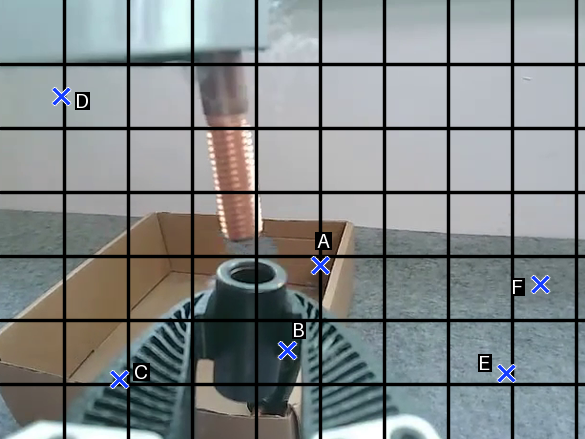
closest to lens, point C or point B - Point C
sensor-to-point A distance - 15 in
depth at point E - 11 in
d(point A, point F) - 7 in
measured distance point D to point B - 19 in
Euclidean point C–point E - 11 in
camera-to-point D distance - 19 in
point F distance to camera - 14 in
